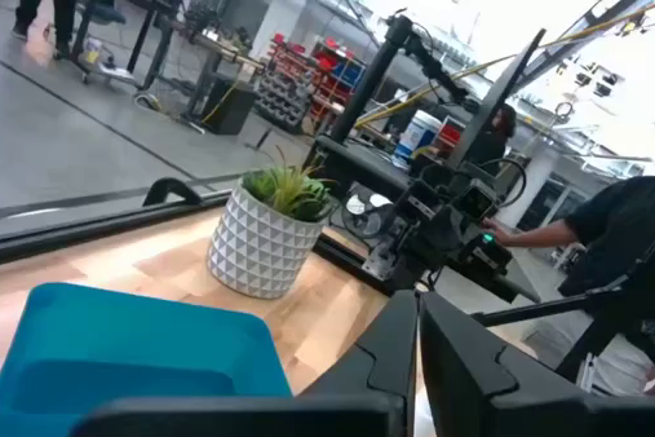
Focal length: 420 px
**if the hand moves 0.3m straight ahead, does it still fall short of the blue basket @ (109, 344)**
No.

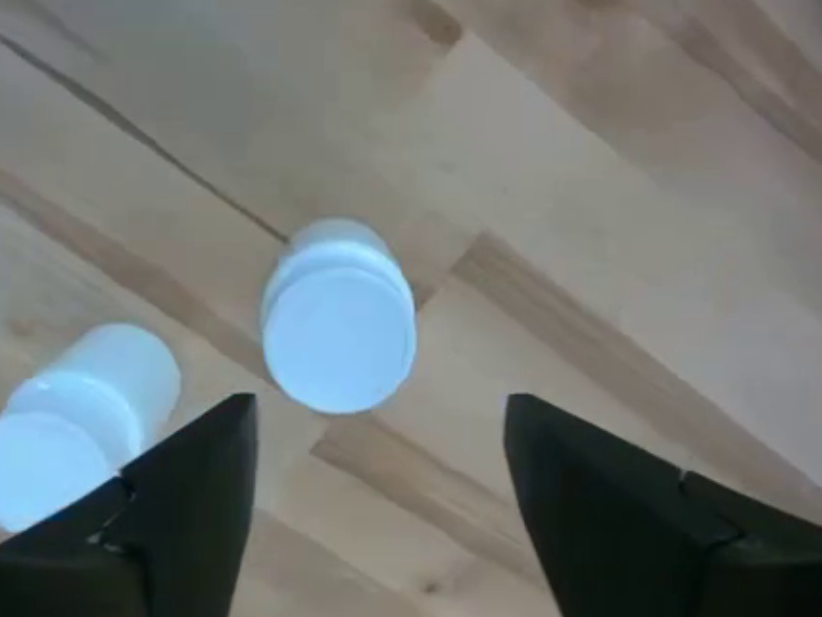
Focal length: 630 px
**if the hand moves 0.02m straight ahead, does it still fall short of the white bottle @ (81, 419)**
Yes.

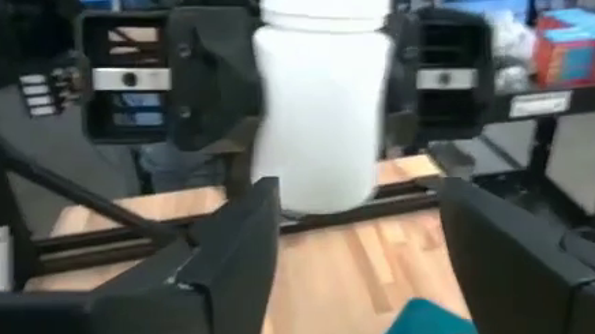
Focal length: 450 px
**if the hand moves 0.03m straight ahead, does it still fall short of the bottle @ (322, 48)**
No.

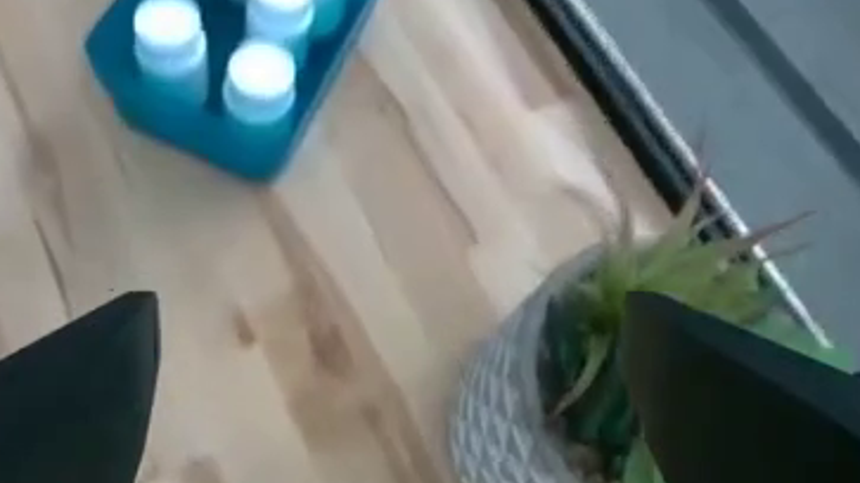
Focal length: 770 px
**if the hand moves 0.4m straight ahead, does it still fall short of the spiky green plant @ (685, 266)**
No.

